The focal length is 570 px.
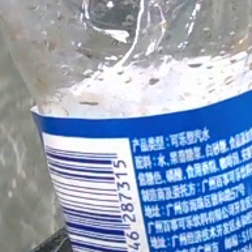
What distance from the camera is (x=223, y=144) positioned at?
97mm

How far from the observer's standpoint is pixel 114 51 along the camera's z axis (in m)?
0.095

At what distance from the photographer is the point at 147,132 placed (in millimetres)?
95

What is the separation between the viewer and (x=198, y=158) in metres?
0.096

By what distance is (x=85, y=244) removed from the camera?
0.355 ft

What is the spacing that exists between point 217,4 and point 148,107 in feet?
0.068

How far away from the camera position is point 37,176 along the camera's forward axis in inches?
19.93

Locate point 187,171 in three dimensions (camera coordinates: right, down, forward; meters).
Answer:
(0.011, 0.008, 0.097)

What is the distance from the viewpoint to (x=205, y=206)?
0.323 feet

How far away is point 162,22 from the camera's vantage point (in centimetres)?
9.3

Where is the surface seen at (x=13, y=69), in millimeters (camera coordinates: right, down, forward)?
(-106, -54, 580)

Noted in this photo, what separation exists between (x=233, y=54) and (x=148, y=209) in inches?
1.21

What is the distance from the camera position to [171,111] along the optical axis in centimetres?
9.4

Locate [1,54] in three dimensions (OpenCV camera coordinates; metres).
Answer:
(-0.119, -0.070, 0.592)

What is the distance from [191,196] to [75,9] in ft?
0.120

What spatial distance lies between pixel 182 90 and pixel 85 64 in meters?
0.016
